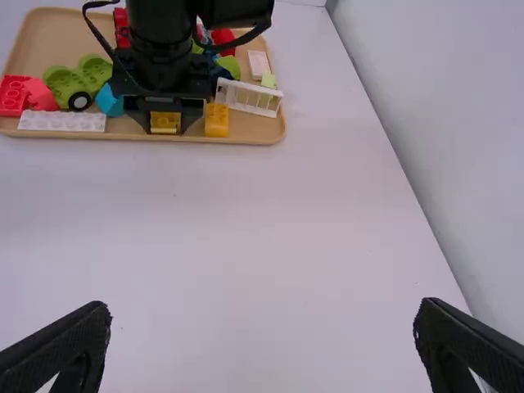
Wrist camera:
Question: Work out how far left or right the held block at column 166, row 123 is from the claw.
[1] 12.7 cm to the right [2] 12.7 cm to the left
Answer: 2

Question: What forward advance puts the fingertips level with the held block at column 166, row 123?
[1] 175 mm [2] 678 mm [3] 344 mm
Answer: 3

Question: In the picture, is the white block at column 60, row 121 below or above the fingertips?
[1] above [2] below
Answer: 1

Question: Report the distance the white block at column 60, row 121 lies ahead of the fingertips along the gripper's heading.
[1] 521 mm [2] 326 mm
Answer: 2

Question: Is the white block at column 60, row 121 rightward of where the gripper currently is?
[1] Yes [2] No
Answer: 2

